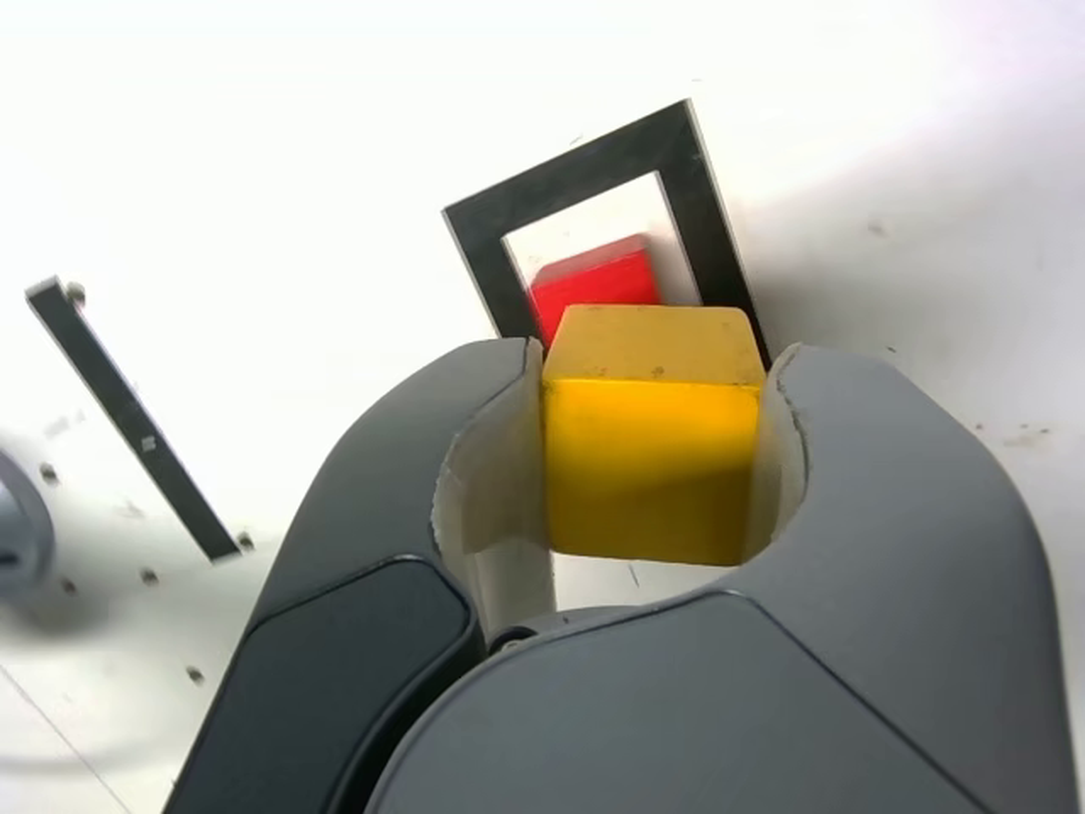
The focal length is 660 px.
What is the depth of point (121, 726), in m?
0.39
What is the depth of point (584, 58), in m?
0.23
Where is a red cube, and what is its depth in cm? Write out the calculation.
Position in the image: (594, 285)
Edge pixels: (534, 311), (654, 264)
Span in the image = √((654 − 534)² + (311 − 264)²) = 129 px
True span ≈ 4.3 cm
Distance = focal length × true span / span in the image = 660 × 4.3 / 129 = 22.0 cm
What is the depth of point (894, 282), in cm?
24.3
